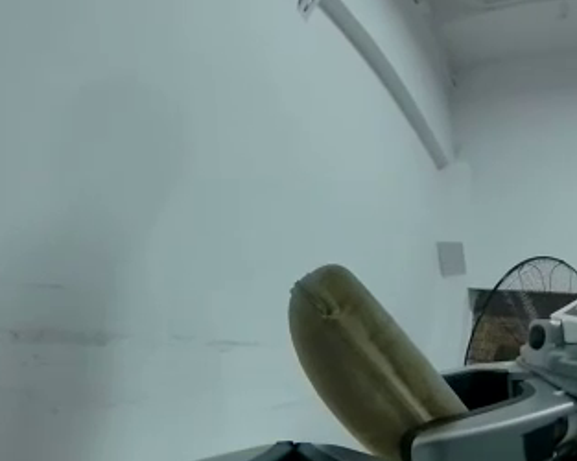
Q1. please estimate depth for the surface at 305,421
A1. Roughly 0.568 metres.

Q2. Looking at this photo, is the surface at 461,152 or the surface at 244,360 farther from where the picture was taken?
A2. Probably the surface at 461,152.

Q3. Verify: the surface at 253,380 has smaller depth from the camera than the surface at 279,196.
A3. Yes

Q4. Not the pixel distance, the real one: how far is the surface at 305,421 from the surface at 461,152?
A4. 1.790 metres or so.

Q5. Estimate how far the surface at 279,196 lies from the surface at 69,137 in the physical scene.
A5. I'd say 0.390 metres.

